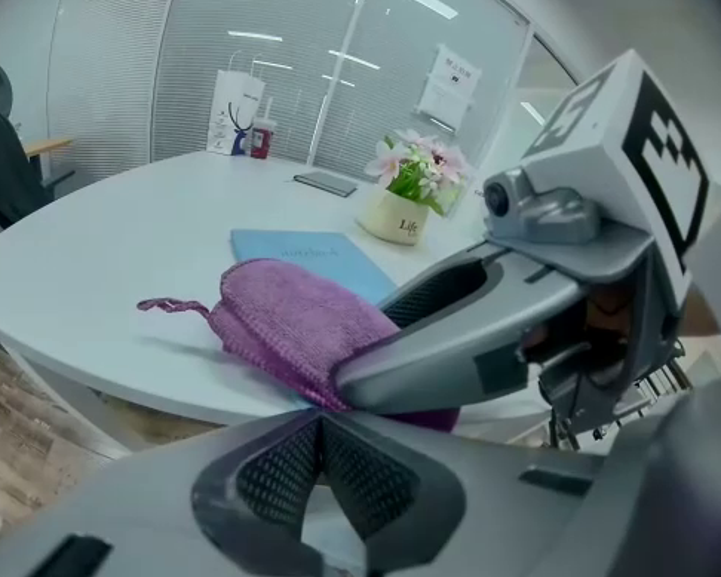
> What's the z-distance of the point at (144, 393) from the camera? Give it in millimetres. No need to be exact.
75
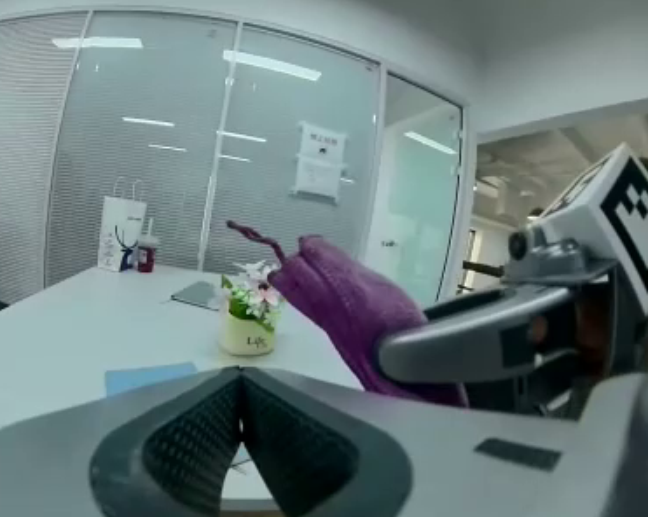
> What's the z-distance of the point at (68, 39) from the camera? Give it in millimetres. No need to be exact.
882
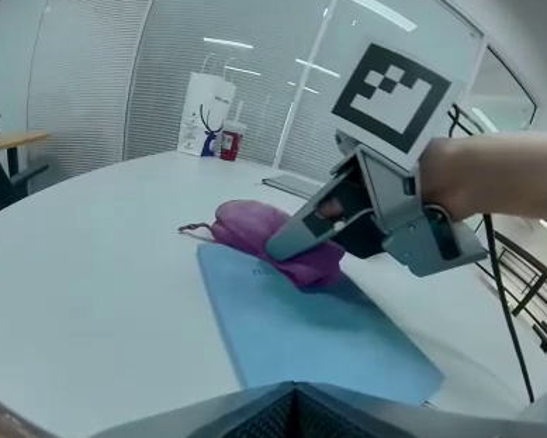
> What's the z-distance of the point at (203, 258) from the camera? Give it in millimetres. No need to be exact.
192
